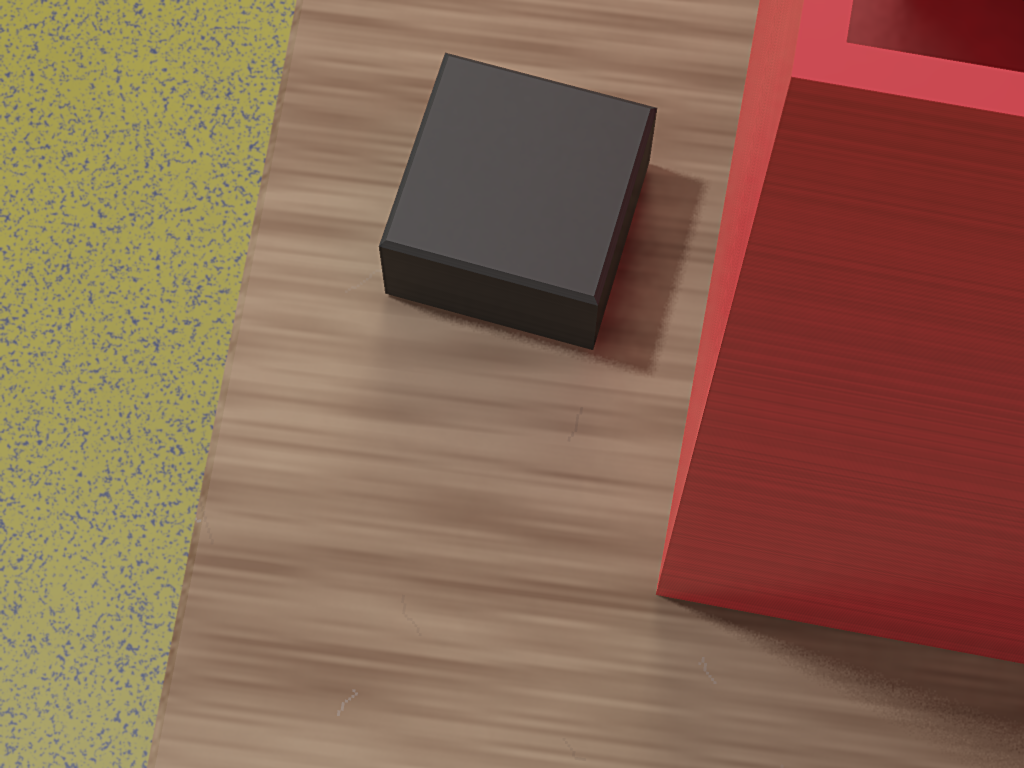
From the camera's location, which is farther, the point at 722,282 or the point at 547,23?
the point at 547,23

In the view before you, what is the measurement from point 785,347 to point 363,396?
0.544 ft

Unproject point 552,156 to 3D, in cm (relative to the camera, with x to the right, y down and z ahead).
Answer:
(0.8, -4.7, 43.9)

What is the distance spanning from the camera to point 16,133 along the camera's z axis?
1510mm

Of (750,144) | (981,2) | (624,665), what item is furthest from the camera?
(981,2)

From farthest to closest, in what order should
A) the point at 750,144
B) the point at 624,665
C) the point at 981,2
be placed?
the point at 981,2, the point at 624,665, the point at 750,144

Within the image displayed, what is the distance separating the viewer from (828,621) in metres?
0.429

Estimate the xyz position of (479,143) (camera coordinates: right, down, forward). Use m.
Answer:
(-0.007, -0.050, 0.440)

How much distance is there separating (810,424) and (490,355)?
0.449 feet

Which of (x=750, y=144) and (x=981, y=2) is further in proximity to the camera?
(x=981, y=2)

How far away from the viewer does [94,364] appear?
1450 mm

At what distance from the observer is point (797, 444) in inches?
13.22

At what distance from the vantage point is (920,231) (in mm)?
258

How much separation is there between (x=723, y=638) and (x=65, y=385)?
1071mm

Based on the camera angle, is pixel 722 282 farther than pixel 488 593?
No

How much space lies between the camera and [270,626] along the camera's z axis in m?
0.433

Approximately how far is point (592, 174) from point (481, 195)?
0.076ft

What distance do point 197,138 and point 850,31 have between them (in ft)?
3.539

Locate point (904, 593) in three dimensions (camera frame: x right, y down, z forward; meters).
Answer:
(0.074, 0.039, 0.401)

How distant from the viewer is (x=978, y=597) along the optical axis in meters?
0.394

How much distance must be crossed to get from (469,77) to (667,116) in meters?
0.052

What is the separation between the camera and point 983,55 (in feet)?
1.559

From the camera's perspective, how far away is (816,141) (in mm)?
241
